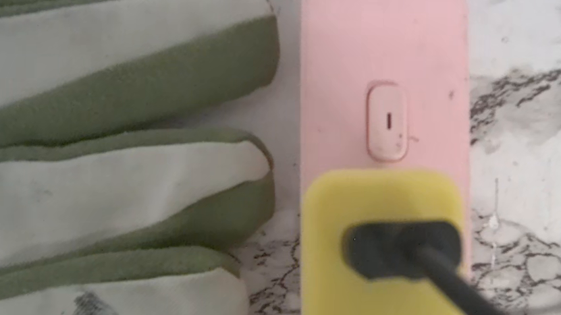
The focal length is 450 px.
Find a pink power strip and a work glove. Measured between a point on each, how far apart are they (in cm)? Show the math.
Pink power strip: at (382, 38), depth ≈ 11.6 cm
Work glove: at (4, 38), depth ≈ 12.4 cm
Gap in the image plane ≈ 10.3 cm
Depth gap = 12.4 − 11.6 = 0.8 cm
Total distance = √(gap in the image plane² + depth gap²) = √(10.3² + 0.8²) = 10.3 cm
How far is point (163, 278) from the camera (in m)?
0.119
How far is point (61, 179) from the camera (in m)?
0.124
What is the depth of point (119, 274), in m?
0.120
